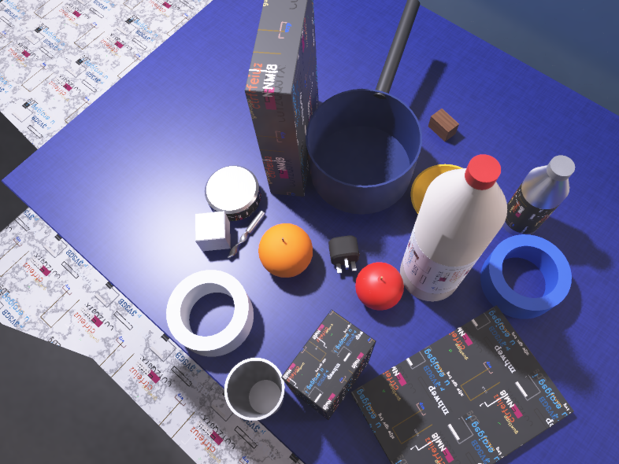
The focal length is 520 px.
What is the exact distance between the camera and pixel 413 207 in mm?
817

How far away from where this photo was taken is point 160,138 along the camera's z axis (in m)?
0.891

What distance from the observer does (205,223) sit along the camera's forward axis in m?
0.774

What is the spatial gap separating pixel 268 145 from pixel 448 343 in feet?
1.204

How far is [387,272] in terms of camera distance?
28.13 inches

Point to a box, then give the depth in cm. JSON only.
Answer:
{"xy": [283, 90], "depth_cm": 59.6}

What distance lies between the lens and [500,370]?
2.299ft

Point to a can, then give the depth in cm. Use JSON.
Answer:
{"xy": [233, 192], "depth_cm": 80.3}

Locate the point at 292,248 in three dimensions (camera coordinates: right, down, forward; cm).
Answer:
(-2.4, 2.2, 72.4)

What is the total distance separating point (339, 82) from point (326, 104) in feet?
0.481

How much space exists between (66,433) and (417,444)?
0.576 meters

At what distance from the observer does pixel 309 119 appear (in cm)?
80.2

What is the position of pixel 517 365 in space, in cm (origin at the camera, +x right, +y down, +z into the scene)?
(28.1, 18.0, 70.2)

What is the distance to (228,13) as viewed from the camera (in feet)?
3.258

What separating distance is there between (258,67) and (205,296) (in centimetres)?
34.7

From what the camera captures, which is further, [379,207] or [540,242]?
[379,207]

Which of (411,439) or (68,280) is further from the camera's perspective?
(68,280)

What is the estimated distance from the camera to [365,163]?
848 mm

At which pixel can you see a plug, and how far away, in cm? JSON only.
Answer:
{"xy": [344, 252], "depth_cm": 74.7}

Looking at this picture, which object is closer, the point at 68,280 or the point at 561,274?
the point at 561,274
